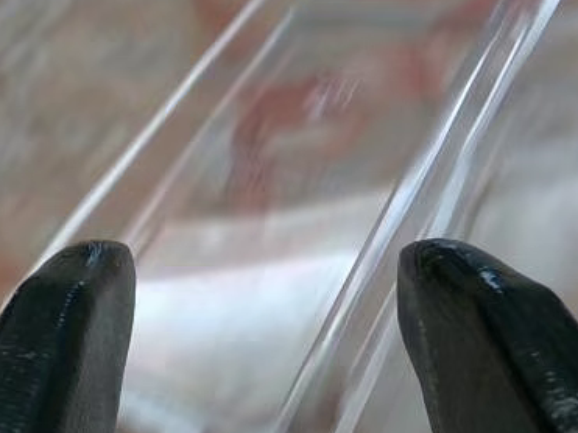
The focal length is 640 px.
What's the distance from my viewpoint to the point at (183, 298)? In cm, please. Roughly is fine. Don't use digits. Eighteen centimetres
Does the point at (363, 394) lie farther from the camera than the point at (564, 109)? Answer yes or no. No
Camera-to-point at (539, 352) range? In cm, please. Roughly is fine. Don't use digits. Seven centimetres
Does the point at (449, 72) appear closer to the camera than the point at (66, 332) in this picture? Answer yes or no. No
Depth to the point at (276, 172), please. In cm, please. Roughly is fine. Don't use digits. Twenty centimetres
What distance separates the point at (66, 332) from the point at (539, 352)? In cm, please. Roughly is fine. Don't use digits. Five centimetres
